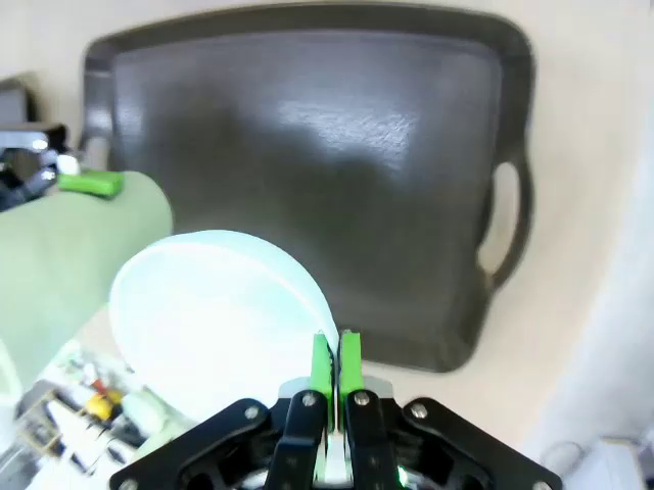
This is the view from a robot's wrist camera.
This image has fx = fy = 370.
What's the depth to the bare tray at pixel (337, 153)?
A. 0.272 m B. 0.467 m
A

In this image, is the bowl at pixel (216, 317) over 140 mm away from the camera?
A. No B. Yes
B

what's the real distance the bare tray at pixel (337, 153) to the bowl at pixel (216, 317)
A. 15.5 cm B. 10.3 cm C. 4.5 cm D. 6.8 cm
A

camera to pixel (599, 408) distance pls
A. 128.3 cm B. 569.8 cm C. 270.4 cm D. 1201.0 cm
A

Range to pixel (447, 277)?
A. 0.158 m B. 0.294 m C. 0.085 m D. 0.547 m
B

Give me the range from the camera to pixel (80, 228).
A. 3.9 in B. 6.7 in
B

